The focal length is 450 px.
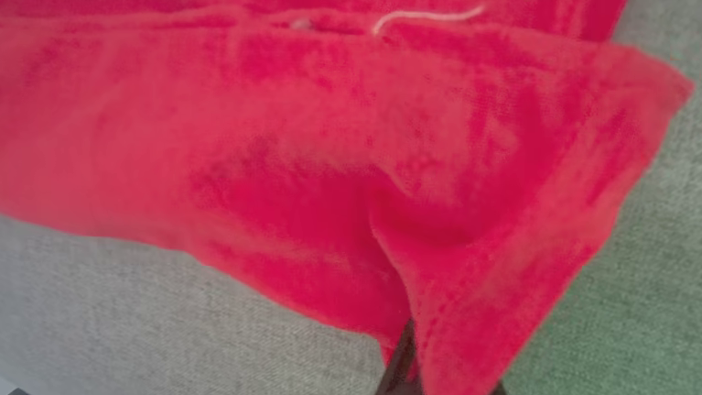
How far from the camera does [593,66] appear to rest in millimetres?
82

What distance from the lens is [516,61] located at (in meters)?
0.089

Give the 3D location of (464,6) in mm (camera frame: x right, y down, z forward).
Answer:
(24, -40, 95)

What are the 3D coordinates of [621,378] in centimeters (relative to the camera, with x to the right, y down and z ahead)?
(5.6, 3.8, 8.4)

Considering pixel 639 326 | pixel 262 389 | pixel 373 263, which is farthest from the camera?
pixel 262 389

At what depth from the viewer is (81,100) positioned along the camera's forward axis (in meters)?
0.141

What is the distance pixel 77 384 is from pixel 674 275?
196mm

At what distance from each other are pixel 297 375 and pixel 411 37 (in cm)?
9.3

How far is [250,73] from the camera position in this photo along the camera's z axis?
0.377 feet

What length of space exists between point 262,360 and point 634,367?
99mm

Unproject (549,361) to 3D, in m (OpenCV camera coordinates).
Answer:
(0.043, 0.035, 0.090)

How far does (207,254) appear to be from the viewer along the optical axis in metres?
0.127

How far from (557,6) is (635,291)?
0.059 metres

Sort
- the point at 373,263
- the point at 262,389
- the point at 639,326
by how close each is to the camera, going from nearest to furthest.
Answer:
the point at 639,326 < the point at 373,263 < the point at 262,389

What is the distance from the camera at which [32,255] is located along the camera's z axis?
17.8 centimetres

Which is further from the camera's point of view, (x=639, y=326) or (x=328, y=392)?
(x=328, y=392)

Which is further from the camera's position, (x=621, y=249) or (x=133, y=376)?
(x=133, y=376)

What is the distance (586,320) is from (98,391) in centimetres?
16.8

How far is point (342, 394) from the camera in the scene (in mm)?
121

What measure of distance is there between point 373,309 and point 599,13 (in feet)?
0.259

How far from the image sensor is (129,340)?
160 millimetres

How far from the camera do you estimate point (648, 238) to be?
8.2 centimetres

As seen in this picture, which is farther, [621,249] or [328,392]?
[328,392]
